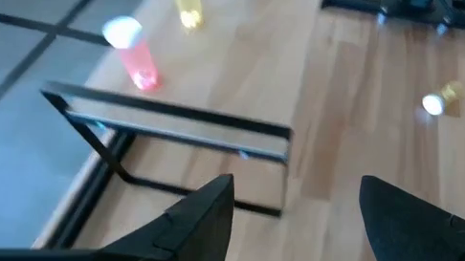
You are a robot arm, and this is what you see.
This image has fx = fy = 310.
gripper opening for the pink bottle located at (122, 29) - 24 millimetres.
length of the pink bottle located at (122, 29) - 65 millimetres.
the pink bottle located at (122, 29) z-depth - 236 millimetres.
